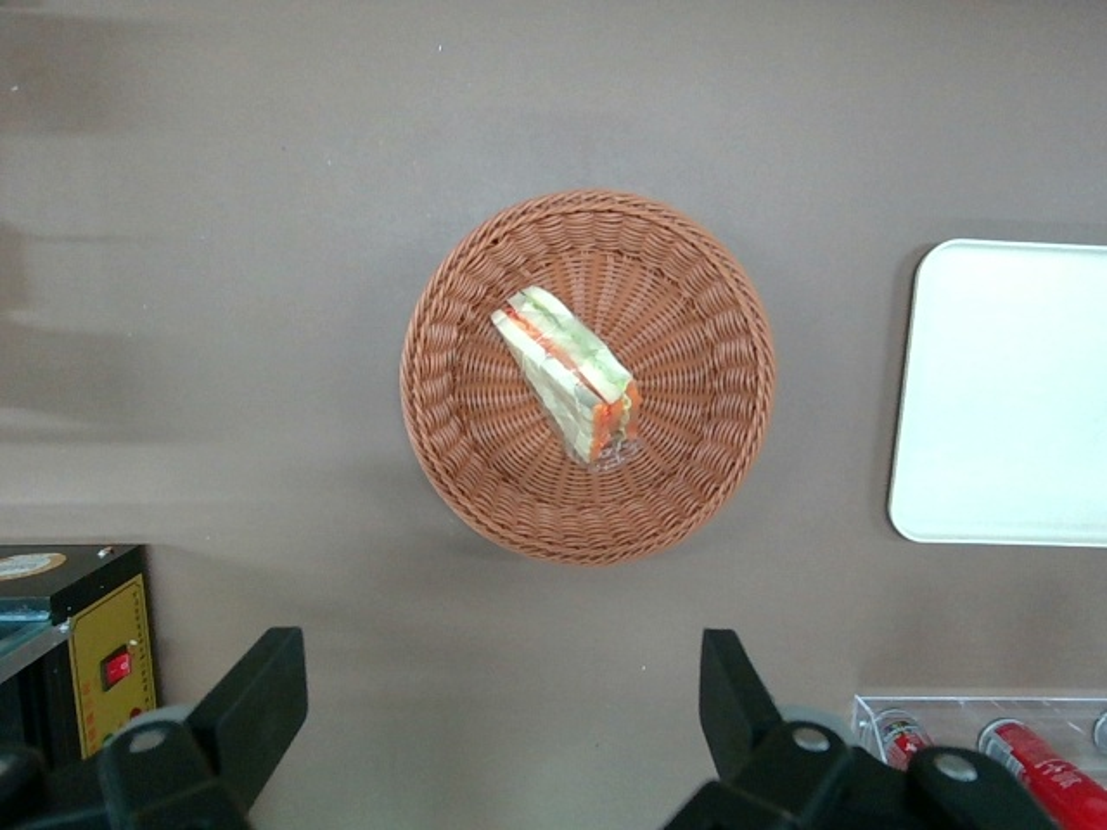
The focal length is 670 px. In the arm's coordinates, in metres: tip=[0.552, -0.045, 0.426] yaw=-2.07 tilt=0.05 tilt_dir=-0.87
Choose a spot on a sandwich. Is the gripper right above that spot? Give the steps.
Sandwich: at (568, 372)
Going straight down, the gripper lands at: (532, 429)
Error right in the image ≈ 0.028 m
Error up in the image ≈ 0.052 m
Image right, in the arm's axes = (cos(yaw), sin(yaw)) = (cos(-2.07), sin(-2.07)) = (-0.479, -0.878)
Image up, in the arm's axes = (-sin(yaw), cos(yaw)) = (0.878, -0.479)
Move = error right × image right + error up × image up = 0.028 × (-0.479, -0.878) + 0.052 × (0.878, -0.479) = (0.032, -0.049) m
New position = tip + move = (0.552, -0.045) + (0.032, -0.049) = (0.584, -0.094) m
Distance to move = √(0.032² + (-0.049)²) = 0.059 m
Lined up (within 0.02 m)? 0.059 ≥ 0.02, so no
